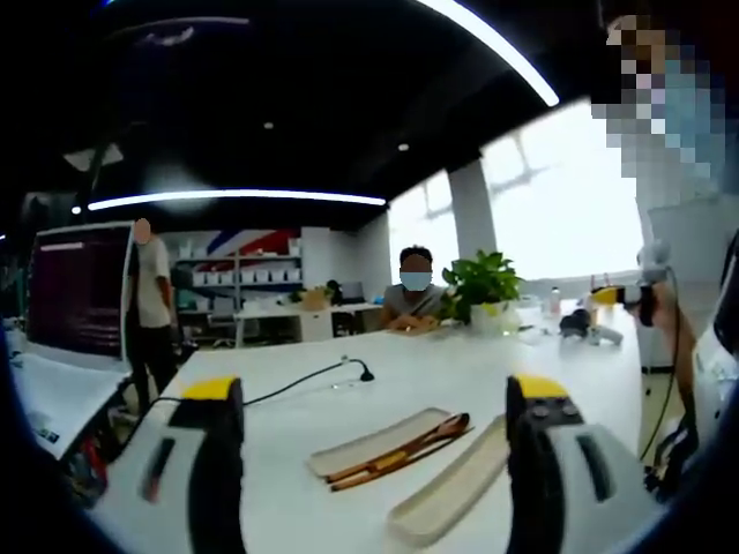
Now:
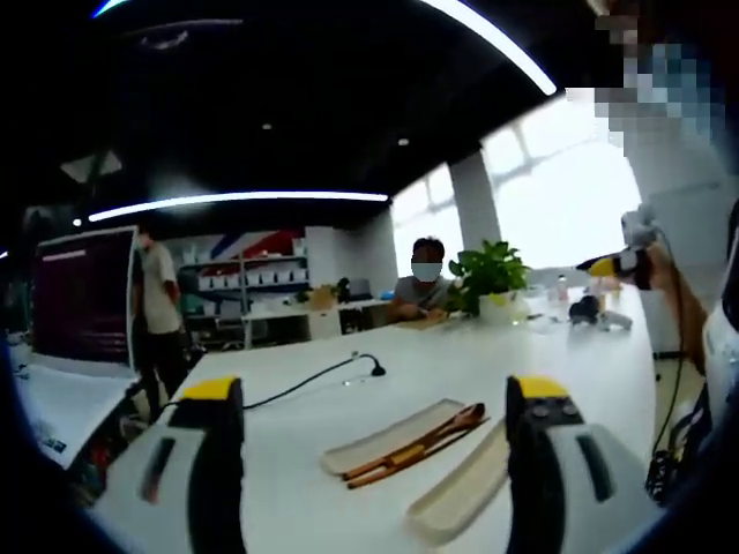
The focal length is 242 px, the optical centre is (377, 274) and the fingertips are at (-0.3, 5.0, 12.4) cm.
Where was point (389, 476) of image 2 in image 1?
[372, 480]
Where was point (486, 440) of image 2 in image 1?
[471, 447]
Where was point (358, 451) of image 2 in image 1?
[344, 455]
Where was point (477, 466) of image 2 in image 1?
[460, 473]
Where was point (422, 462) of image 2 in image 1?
[404, 468]
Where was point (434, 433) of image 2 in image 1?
[419, 440]
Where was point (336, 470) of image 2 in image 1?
[321, 472]
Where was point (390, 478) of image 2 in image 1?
[372, 483]
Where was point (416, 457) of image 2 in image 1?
[399, 463]
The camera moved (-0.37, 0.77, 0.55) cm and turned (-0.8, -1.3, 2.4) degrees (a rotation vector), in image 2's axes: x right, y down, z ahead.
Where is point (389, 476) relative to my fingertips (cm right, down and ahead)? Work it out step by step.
In image 1: (372, 480)
Lens distortion: too large to triangulate
Depth ≈ 21.1 cm
Right of the camera ≈ 1.5 cm
Down from the camera ≈ 23.7 cm
Offset = (right, down, depth) - fingertips = (1.5, 23.7, 21.1) - (-0.3, 5.0, 12.4) = (1.8, 18.7, 8.7) cm
If I closed now, would that point be between the fingertips? no
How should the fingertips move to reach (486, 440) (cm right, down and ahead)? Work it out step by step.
In image 1: (471, 447)
Lens distortion: too large to triangulate
Depth ≈ 23.6 cm
Right of the camera ≈ 14.3 cm
Down from the camera ≈ 21.6 cm
Offset = (right, down, depth) - fingertips = (14.3, 21.6, 23.6) - (-0.3, 5.0, 12.4) = (14.6, 16.6, 11.2) cm
If I closed now, would that point be between the fingertips? no
